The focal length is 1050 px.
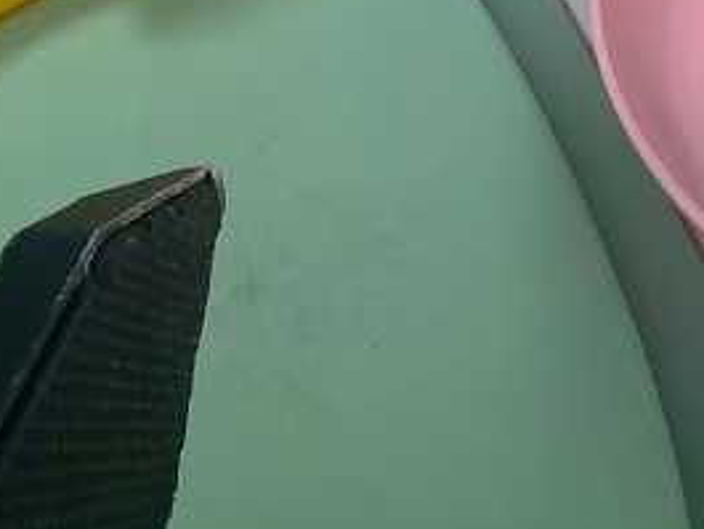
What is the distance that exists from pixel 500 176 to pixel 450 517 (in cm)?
7.2

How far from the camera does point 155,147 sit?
0.243 metres

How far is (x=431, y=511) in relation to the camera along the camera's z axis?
0.608 ft

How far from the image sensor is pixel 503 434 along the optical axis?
190mm

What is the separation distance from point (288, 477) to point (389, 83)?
9.2 centimetres

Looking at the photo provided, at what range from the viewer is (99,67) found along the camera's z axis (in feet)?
0.849

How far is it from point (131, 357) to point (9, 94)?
19.6 centimetres

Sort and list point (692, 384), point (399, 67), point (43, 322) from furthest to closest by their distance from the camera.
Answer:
point (399, 67) > point (692, 384) > point (43, 322)

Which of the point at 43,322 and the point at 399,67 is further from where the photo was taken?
the point at 399,67

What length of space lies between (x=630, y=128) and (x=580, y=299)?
3.4 centimetres

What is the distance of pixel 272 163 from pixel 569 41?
74 mm

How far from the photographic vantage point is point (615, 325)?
195 mm

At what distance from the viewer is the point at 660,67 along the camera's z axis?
22.3 cm

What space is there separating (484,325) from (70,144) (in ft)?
0.356

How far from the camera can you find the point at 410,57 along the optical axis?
242 mm

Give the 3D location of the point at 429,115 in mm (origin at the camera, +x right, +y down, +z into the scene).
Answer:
(17, -33, 232)

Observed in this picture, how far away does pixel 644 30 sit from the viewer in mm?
228

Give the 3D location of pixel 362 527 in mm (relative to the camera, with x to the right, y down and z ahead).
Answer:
(2, 45, 187)

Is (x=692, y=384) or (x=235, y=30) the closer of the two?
(x=692, y=384)

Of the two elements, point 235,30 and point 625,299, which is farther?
point 235,30

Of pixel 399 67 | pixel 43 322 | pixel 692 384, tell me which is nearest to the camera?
pixel 43 322

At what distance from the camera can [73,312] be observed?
7.3 centimetres

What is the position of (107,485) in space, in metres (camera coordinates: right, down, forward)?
(-0.017, 0.015, 0.078)
